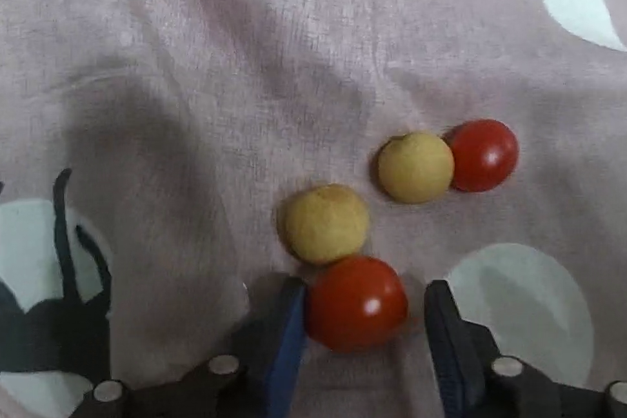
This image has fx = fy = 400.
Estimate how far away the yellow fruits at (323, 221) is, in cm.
12.3
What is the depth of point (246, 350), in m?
0.087
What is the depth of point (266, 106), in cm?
12.7
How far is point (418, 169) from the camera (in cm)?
13.2
